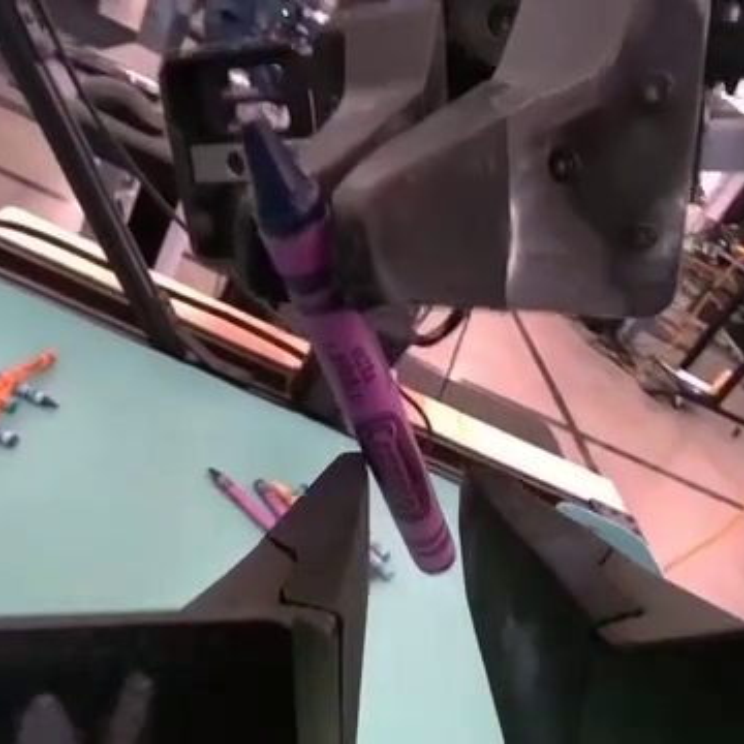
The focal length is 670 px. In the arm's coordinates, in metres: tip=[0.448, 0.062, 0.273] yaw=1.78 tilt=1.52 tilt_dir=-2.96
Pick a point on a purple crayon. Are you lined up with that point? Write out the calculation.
Purple crayon: at (356, 362)
Going straight down, the gripper lands: below the picture
Gap right in the picture ≈ -0.018 m
Gap up in the picture ≈ 0.016 m
Picture right, in the arm's axes = (cos(yaw), sin(yaw)) = (cos(1.78), sin(1.78)) = (-0.208, 0.978)
Picture up, in the arm's axes = (-sin(yaw), cos(yaw)) = (-0.978, -0.208)
Move = gap right × picture right + gap up × picture up = -0.018 × (-0.208, 0.978) + 0.016 × (-0.978, -0.208) = (-0.012, -0.021) m
Goal = tip + move = (0.448, 0.062) + (-0.012, -0.021) = (0.436, 0.041) m
Distance to move = √((-0.012)² + (-0.021)²) = 0.024 m
Lined up (within 0.02 m)? 0.024 ≥ 0.02, so no
